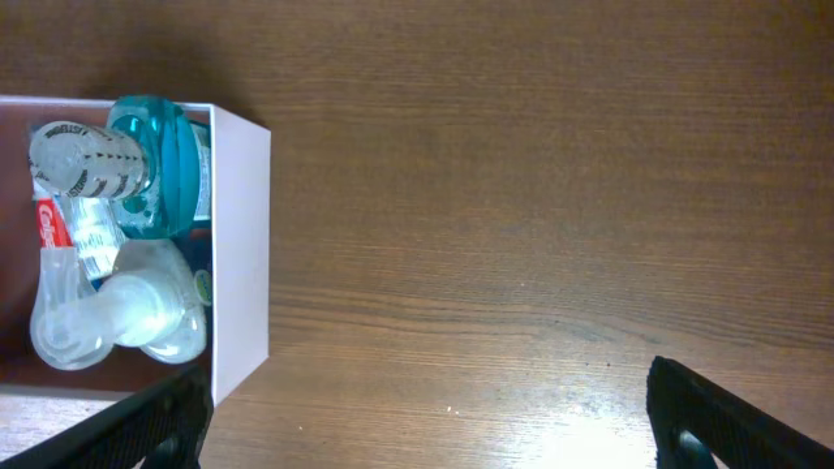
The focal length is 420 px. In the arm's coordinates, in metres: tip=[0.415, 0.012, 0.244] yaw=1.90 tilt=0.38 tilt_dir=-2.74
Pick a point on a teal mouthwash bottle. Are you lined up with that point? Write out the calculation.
Teal mouthwash bottle: pixel (137, 163)
Spot straight below the gripper: (423, 261)
Gap right in the picture: about -0.138 m
Gap up in the picture: about 0.063 m
Picture right, in the arm's axes = (cos(yaw), sin(yaw)) = (cos(1.90), sin(1.90)) = (-0.323, 0.946)
Picture up, in the arm's axes = (-sin(yaw), cos(yaw)) = (-0.946, -0.323)
Move = gap right * picture right + gap up * picture up = -0.138 * (-0.323, 0.946) + 0.063 * (-0.946, -0.323) = (-0.015, -0.151) m
Target = tip + move = (0.415, 0.012) + (-0.015, -0.151) = (0.400, -0.139) m
Distance to move = sqrt((-0.015)^2 + (-0.151)^2) = 0.152 m
Lined up (within 0.02 m)? 0.152 >= 0.02, so no
